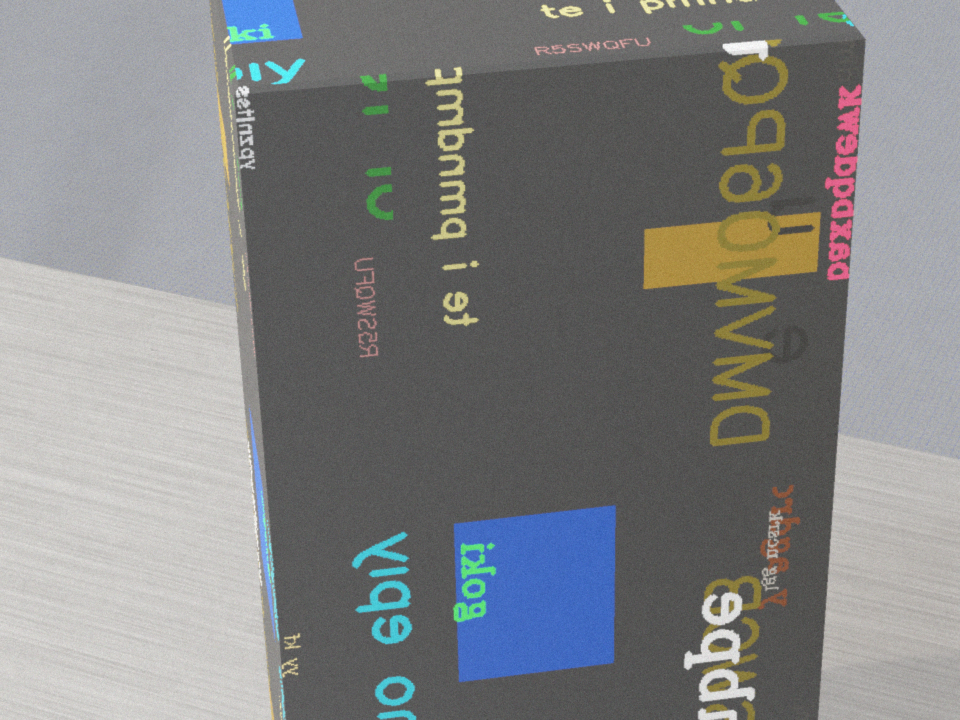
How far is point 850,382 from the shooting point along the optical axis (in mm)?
2234

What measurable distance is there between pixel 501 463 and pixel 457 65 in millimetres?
67

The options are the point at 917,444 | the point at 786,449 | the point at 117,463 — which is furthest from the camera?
the point at 917,444

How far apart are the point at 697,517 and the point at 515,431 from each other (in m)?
0.036

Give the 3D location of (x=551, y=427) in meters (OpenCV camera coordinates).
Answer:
(0.011, 0.010, 0.358)

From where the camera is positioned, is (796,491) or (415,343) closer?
(415,343)

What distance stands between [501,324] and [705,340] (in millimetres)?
33

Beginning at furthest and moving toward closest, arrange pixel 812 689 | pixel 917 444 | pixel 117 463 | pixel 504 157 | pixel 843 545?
pixel 917 444, pixel 117 463, pixel 843 545, pixel 812 689, pixel 504 157

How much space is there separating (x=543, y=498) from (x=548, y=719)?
45 millimetres

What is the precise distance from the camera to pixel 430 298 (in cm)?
34.3

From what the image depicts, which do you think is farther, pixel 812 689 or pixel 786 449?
pixel 812 689

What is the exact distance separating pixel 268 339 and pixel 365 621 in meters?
0.055

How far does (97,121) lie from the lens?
2785 millimetres

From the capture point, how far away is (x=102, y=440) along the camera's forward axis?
56.0 cm

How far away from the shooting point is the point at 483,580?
0.371m

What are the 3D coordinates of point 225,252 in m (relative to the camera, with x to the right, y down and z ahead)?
(-0.275, -0.116, 2.490)

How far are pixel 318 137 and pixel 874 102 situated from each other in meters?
2.525

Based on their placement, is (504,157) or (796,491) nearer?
(504,157)

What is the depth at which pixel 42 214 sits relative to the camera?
2576 millimetres

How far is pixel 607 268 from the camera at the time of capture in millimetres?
345

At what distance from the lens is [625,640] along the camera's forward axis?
38.2cm

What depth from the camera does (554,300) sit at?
1.137 feet

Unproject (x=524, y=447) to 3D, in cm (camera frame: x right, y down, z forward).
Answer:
(0.7, 1.4, 35.9)
